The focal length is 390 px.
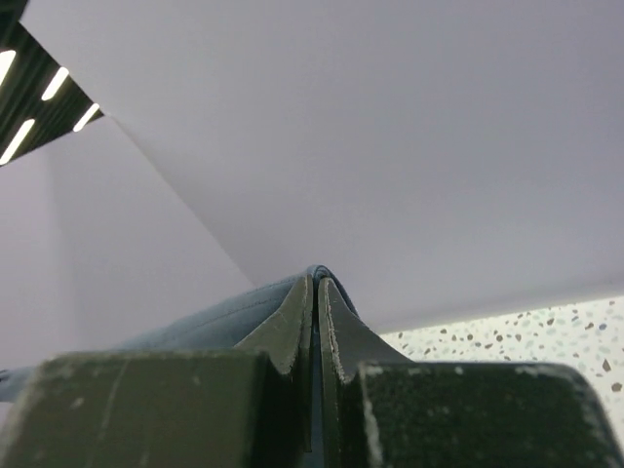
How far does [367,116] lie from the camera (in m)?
0.769

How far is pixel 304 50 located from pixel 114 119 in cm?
59.9

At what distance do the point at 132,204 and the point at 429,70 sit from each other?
0.797 meters

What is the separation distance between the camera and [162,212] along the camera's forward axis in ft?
3.527

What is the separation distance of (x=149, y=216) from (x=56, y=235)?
232 millimetres

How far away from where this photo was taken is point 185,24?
30.82 inches

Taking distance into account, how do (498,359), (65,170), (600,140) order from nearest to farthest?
(498,359) → (600,140) → (65,170)

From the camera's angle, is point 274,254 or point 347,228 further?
point 274,254

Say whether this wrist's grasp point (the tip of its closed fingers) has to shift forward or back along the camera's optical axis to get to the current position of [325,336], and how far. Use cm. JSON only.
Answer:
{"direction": "back", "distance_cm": 6.1}

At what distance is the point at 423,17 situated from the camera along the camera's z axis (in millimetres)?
635

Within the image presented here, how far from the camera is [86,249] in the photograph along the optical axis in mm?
900

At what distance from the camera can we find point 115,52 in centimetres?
88.3

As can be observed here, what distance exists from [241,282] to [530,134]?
0.896m

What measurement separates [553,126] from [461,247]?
313mm

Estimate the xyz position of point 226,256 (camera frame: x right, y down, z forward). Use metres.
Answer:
(-0.293, 0.053, 1.206)

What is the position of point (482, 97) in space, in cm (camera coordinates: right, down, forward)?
(28.7, -25.3, 67.4)

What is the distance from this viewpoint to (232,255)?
3.913ft

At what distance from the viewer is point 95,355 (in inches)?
1.33

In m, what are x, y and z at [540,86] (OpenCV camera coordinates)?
(0.368, -0.256, 0.632)

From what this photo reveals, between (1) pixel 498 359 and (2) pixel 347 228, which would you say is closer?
(1) pixel 498 359

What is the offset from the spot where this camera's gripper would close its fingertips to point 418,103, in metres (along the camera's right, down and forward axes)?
(0.188, -0.274, 0.570)

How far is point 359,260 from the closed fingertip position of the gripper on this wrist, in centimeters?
86.6

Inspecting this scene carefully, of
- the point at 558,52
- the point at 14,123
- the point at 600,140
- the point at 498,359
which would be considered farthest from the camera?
the point at 14,123

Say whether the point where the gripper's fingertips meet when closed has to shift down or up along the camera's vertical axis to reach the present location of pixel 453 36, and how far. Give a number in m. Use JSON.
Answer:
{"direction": "up", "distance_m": 0.358}

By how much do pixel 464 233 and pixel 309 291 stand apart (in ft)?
2.599

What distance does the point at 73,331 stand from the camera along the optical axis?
83.7 centimetres

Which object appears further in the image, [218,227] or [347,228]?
[218,227]
